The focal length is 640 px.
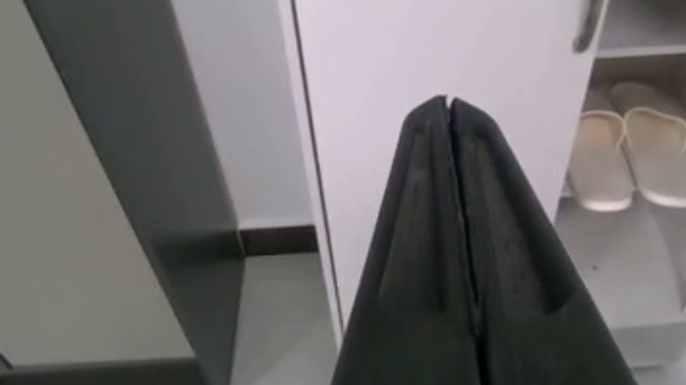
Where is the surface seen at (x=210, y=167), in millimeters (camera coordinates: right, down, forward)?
(-216, -43, 1075)

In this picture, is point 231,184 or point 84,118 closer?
point 84,118

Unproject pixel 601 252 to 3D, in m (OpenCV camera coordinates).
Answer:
(0.441, 0.103, 1.070)

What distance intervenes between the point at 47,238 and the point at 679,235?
90.9cm

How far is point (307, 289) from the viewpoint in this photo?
1.257m

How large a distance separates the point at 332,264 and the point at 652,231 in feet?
2.051

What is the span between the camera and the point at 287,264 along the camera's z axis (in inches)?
50.95

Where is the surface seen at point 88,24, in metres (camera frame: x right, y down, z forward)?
(-0.245, -0.164, 0.633)

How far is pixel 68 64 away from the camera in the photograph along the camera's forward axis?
591 millimetres

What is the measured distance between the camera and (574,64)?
1.899 feet

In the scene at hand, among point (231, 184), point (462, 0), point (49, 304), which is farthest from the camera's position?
point (231, 184)

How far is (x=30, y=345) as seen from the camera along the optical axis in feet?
3.136

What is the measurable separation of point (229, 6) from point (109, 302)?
0.426 metres

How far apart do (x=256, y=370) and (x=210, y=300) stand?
0.192 metres

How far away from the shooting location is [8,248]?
776mm

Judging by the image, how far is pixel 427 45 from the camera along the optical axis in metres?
0.554

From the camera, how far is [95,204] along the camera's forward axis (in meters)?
0.712

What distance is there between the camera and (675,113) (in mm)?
902

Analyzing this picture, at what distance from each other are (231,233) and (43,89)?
2.094ft

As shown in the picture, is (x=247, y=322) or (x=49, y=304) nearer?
(x=49, y=304)

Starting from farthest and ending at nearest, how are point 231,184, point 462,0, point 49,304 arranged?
point 231,184 → point 49,304 → point 462,0

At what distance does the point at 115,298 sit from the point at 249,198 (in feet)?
1.286

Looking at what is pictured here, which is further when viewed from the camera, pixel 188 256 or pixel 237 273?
pixel 237 273
